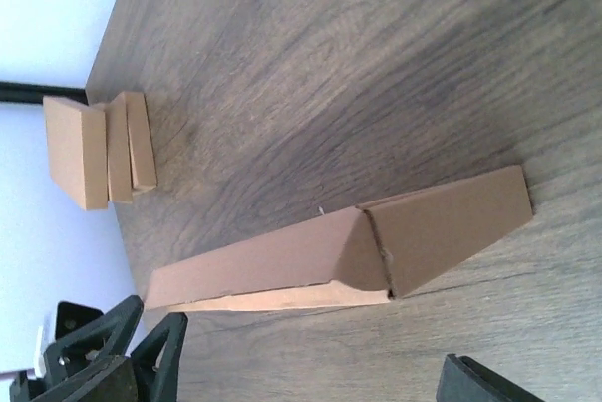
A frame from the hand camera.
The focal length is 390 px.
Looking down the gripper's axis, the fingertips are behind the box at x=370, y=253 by 1.4 inches.
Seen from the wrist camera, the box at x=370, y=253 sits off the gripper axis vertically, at 0.6 inches up.
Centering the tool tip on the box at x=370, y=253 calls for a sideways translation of 1.0 inches right.
